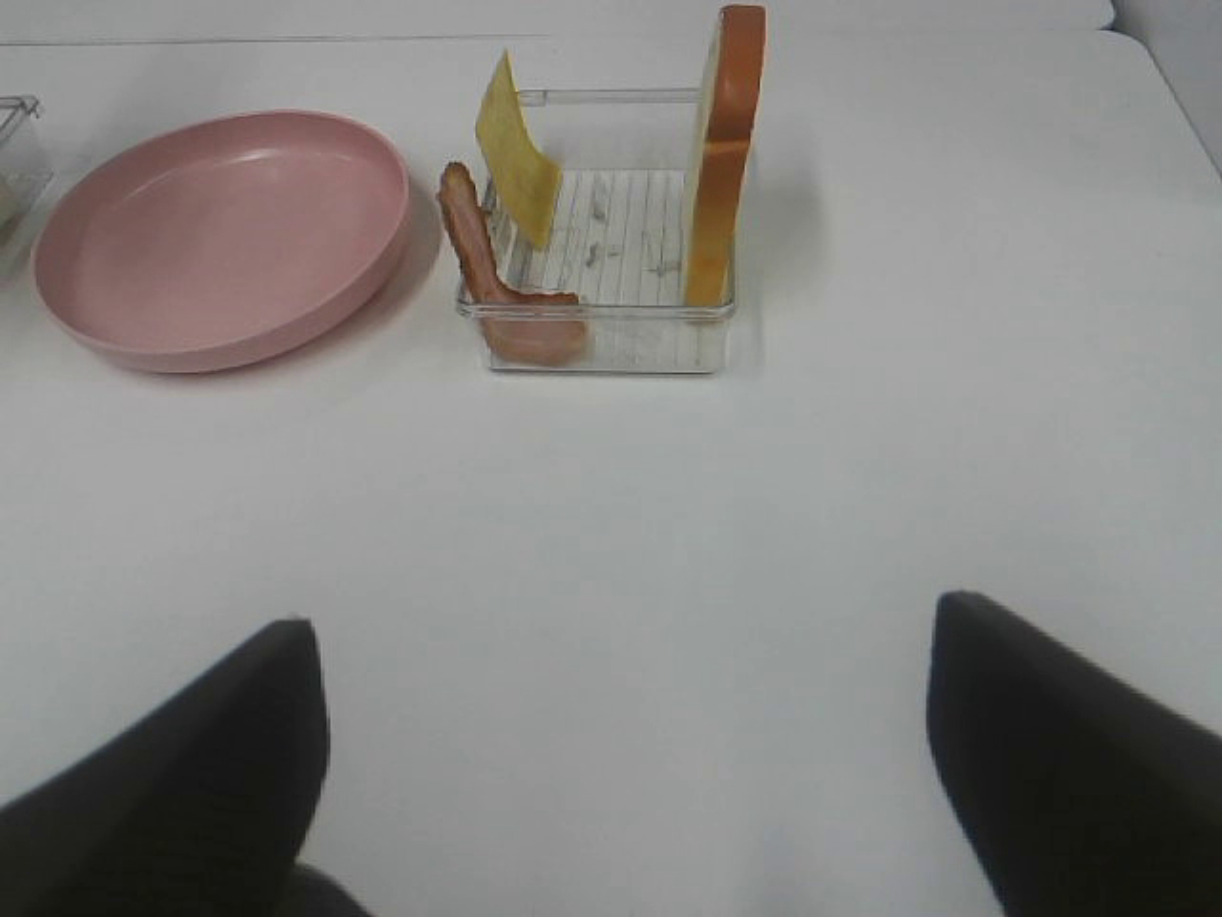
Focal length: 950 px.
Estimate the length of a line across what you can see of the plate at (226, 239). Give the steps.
Physical span ≈ 19.8 cm
Opposite edges: (39, 289), (407, 197)
Span in pixels = √((407 - 39)² + (289 - 197)²) = 379 px
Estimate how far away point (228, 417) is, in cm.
47.7
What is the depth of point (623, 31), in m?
0.701
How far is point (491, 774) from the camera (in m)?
0.352
